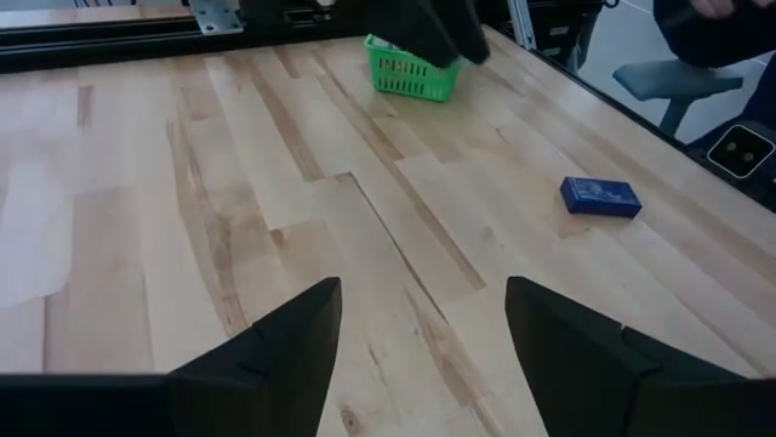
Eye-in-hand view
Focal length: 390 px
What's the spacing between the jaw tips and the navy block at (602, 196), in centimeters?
29.9 centimeters
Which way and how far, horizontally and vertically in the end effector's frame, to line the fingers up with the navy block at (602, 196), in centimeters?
right: 17.6 centimeters, down: 4.1 centimeters
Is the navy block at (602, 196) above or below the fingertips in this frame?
above
